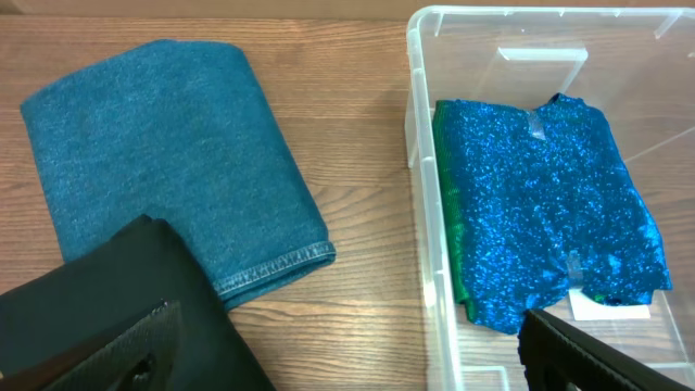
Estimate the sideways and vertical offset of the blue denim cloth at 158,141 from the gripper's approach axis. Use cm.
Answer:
left 18.7 cm, down 3.1 cm
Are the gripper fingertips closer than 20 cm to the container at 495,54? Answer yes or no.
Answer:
no
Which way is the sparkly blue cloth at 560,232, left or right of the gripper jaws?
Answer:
right
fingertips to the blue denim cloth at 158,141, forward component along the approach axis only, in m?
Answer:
0.261 m
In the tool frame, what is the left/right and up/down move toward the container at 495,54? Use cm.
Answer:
right 14.3 cm, up 4.6 cm
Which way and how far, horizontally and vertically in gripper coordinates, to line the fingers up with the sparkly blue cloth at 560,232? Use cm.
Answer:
right 19.9 cm, down 10.3 cm
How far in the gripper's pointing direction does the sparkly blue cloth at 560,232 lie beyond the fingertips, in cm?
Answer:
21.0 cm
